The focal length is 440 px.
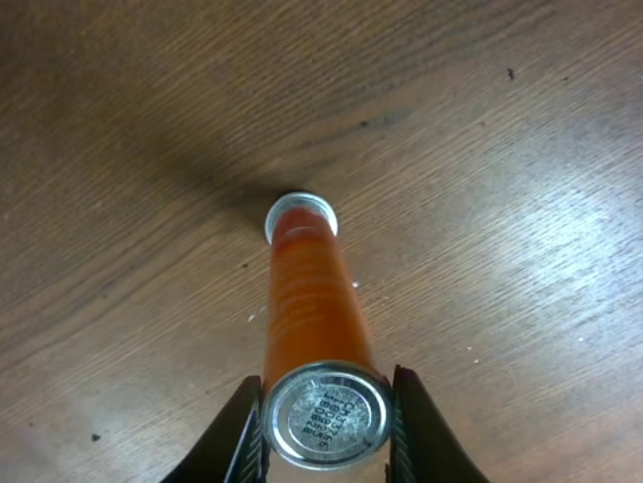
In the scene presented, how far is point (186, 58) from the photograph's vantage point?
0.19 metres

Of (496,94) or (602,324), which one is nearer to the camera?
(496,94)

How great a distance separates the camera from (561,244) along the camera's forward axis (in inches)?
8.88

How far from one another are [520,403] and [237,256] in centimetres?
18.8

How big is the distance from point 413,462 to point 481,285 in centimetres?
18.6

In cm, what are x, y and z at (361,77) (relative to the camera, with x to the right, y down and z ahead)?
(1.7, -7.3, 19.3)

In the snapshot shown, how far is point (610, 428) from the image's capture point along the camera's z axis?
0.889ft

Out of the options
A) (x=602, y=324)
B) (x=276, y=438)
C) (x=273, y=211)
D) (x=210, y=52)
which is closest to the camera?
(x=276, y=438)

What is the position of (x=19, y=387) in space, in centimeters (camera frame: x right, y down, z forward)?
(-17.4, 8.4, 24.3)

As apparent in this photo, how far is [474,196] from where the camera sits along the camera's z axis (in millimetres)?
214

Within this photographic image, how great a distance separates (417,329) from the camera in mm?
240

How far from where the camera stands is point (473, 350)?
0.25 m

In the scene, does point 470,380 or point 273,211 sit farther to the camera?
point 470,380

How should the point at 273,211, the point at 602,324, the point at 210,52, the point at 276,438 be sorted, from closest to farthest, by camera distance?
the point at 276,438 → the point at 210,52 → the point at 273,211 → the point at 602,324

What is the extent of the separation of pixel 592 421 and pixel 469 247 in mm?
147

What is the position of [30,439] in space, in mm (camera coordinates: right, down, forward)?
(-177, 120, 256)

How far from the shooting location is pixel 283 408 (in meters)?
0.08

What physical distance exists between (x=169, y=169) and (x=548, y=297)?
0.677 feet

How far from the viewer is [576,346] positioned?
24.8 centimetres

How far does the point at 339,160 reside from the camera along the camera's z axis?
0.673 feet

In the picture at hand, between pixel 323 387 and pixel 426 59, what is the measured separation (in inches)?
6.34

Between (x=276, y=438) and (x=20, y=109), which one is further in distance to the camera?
(x=20, y=109)

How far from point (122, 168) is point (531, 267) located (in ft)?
0.69
